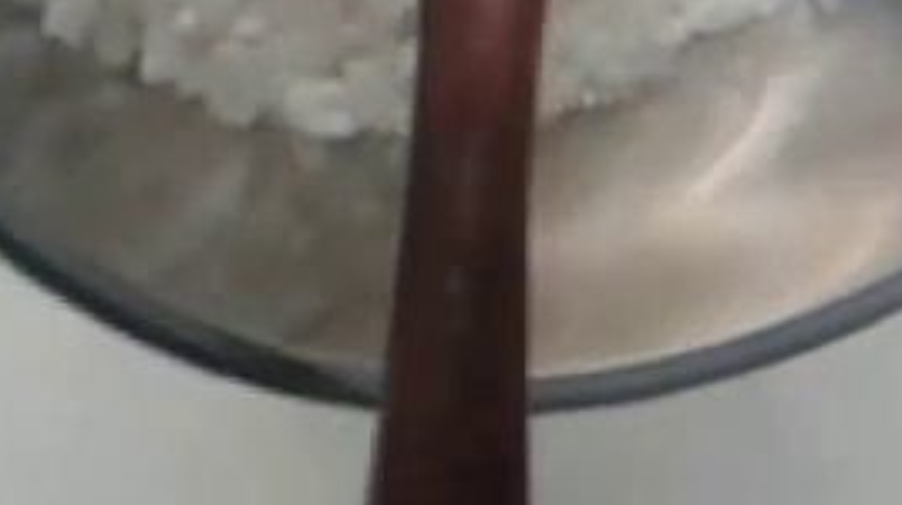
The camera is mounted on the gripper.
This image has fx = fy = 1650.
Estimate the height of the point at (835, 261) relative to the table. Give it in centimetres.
It's 6.3 centimetres up.
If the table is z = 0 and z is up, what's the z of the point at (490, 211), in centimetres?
It's 7.6 centimetres up.
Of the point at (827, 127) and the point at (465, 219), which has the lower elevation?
It's the point at (827, 127).
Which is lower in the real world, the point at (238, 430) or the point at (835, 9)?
It's the point at (238, 430).
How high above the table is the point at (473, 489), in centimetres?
It's 8.5 centimetres up.
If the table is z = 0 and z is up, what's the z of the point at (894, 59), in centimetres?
It's 4.9 centimetres up.
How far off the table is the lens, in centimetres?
The camera is at 14.6 centimetres.
